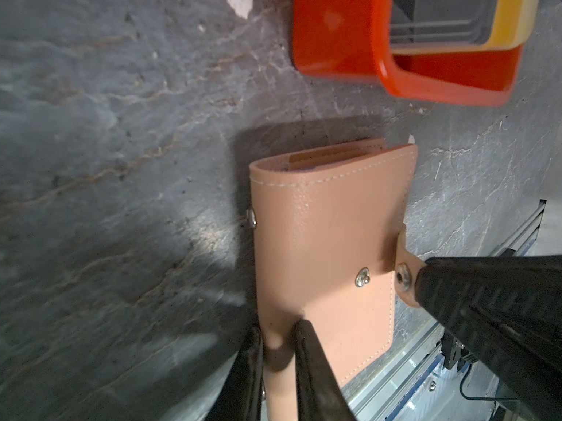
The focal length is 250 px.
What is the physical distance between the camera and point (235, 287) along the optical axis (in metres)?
0.091

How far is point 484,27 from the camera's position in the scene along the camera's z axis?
0.249 ft

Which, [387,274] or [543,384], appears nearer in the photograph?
[543,384]

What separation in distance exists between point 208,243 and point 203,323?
0.091 feet

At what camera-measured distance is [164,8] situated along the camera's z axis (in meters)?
0.059

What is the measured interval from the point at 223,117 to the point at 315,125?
38 mm

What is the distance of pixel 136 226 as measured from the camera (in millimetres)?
67

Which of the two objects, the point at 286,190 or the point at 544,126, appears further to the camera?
the point at 544,126

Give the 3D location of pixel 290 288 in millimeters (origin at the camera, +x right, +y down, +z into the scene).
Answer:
(3, 24, 82)

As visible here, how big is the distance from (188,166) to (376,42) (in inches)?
2.18

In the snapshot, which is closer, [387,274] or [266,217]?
[266,217]

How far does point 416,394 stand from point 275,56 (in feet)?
0.958

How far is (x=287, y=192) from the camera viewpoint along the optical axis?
69 mm

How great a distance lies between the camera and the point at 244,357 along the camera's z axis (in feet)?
0.261

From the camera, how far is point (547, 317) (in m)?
0.070

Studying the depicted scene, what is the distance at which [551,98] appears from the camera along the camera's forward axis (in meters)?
0.321

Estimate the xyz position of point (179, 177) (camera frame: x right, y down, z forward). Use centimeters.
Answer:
(-2.9, -0.9, 7.1)

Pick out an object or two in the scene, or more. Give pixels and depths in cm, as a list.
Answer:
- pinkish-tan card holder (325, 227): 8.1 cm
